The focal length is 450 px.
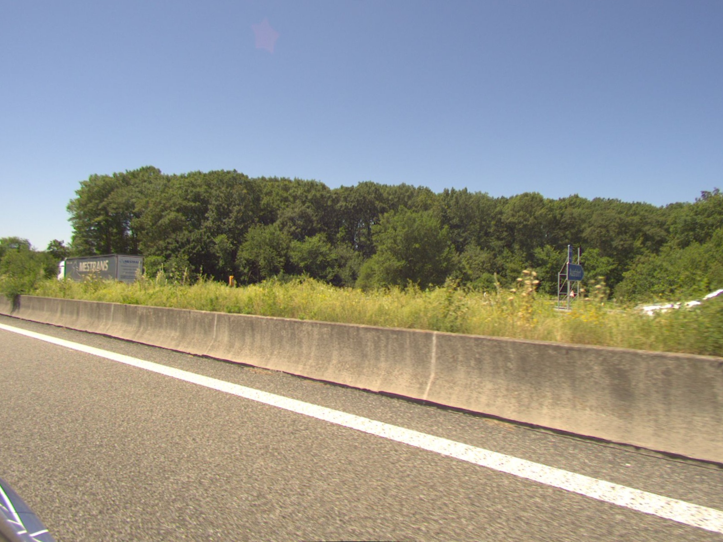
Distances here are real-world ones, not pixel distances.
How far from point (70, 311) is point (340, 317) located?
32.8 ft

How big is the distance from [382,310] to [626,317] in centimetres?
334

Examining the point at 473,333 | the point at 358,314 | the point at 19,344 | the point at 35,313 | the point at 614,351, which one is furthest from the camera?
the point at 35,313

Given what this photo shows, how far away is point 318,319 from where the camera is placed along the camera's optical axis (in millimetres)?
6815

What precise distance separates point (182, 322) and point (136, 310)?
78.6 inches

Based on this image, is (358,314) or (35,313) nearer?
(358,314)

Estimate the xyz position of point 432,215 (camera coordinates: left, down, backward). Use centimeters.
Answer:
(-830, -637, -5264)

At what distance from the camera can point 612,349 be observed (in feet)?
13.3

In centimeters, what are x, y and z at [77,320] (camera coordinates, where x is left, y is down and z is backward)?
(767, 128, -1216)

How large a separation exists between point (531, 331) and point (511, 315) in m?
0.54

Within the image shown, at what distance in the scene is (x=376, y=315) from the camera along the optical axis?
6.40 meters

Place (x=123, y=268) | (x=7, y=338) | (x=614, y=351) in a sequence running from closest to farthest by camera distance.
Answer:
(x=614, y=351), (x=7, y=338), (x=123, y=268)

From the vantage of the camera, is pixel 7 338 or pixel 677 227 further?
pixel 677 227

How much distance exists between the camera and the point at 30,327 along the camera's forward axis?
13103mm

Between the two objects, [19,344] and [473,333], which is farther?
[19,344]

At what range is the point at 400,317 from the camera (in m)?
6.12

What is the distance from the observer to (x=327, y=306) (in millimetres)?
6936

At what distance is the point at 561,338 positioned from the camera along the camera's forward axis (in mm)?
4807

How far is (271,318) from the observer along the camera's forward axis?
6955mm

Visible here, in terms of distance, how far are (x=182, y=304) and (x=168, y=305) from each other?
0.81 meters

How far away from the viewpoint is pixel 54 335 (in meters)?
11.2

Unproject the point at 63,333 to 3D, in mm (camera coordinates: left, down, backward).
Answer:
(7735, 1566, -11683)

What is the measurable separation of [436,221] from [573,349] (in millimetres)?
46662
